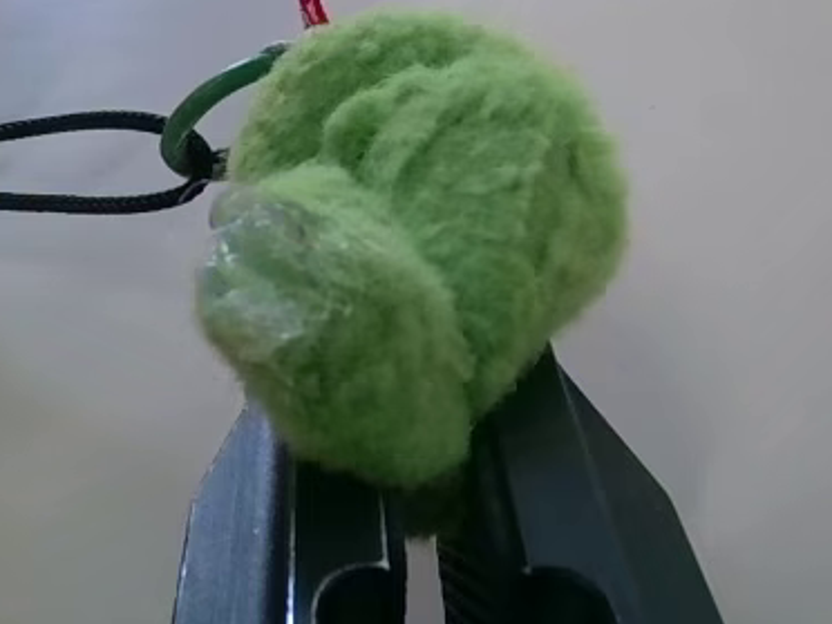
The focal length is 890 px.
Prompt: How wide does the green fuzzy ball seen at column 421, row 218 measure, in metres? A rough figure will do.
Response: 0.03

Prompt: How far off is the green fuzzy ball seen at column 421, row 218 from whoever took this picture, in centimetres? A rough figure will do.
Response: 7

